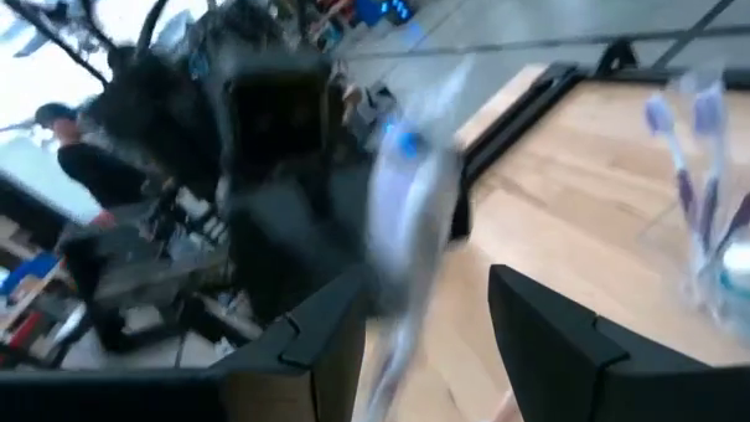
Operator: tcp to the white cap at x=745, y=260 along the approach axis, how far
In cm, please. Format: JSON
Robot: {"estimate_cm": 13.1}
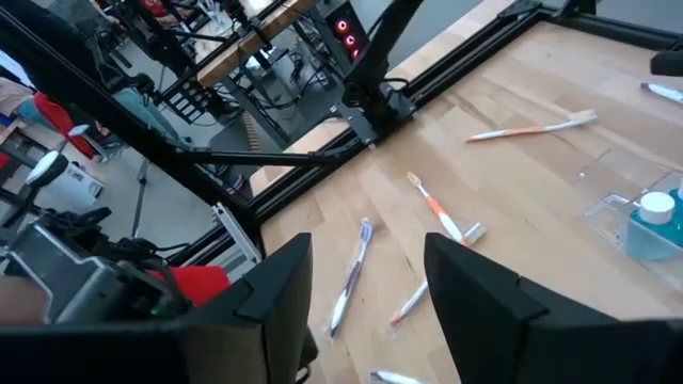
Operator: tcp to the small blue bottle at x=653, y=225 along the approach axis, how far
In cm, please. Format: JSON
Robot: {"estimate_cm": 19.5}
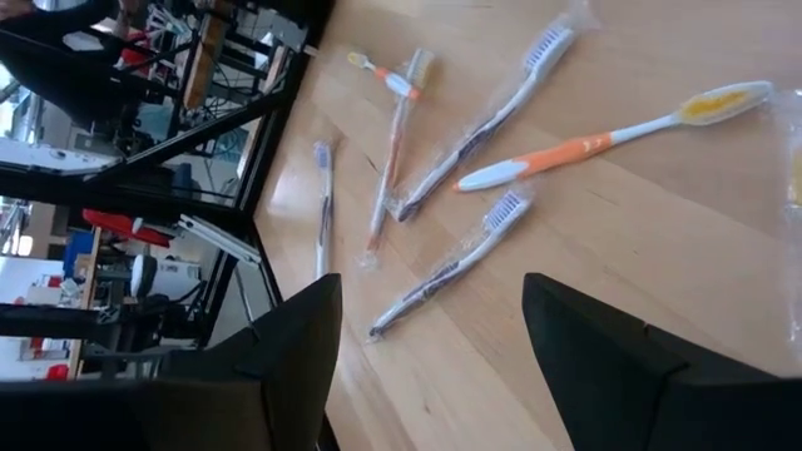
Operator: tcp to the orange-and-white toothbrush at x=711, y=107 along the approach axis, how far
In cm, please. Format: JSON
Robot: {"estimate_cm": 8.3}
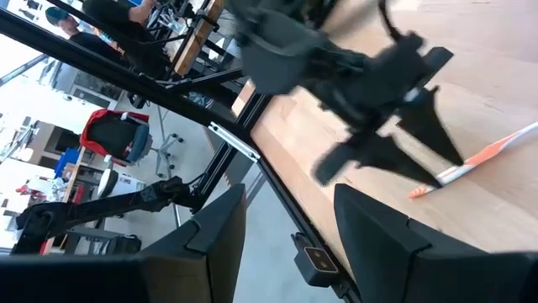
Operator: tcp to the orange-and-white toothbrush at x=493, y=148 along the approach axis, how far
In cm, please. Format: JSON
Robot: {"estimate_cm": 18.2}
